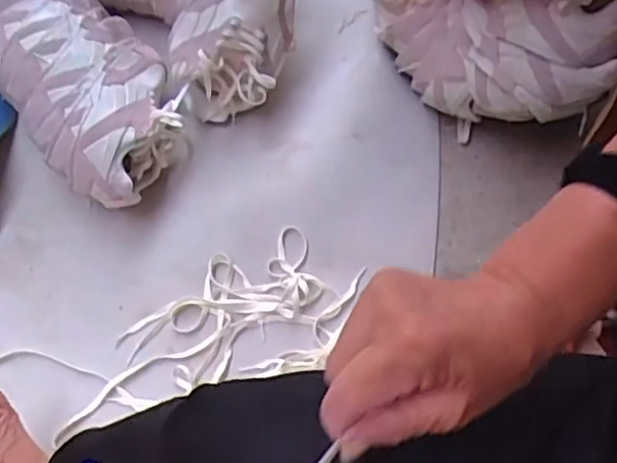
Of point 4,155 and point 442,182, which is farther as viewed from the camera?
point 442,182

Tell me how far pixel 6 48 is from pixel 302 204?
1.495ft

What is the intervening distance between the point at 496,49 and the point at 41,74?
22.52 inches

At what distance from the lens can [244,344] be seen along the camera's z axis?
80.9 cm

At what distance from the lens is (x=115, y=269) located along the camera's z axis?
856 millimetres

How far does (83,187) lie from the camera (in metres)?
0.850

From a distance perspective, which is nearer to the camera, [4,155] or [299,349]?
[299,349]

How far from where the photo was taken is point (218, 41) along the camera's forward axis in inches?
35.15

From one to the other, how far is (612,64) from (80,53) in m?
0.647

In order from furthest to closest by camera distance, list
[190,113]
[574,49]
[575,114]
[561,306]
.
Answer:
[190,113]
[575,114]
[574,49]
[561,306]

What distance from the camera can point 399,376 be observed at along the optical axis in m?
0.295

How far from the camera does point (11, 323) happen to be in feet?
2.683

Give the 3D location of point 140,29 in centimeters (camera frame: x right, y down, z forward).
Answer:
(-26.5, -31.9, 104.1)

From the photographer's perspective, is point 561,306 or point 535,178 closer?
point 561,306

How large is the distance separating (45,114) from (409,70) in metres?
0.500

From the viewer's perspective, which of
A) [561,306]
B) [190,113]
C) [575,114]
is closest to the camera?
[561,306]

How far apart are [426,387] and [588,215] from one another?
10.9 cm

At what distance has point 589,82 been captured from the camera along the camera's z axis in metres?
0.782

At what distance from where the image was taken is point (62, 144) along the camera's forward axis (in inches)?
33.19

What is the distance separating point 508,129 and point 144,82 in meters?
0.490

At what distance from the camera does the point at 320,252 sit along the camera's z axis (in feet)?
3.140

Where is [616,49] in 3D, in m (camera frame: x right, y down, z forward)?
(0.338, -0.201, 0.756)

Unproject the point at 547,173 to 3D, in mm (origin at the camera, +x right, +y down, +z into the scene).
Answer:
(316, -77, 913)
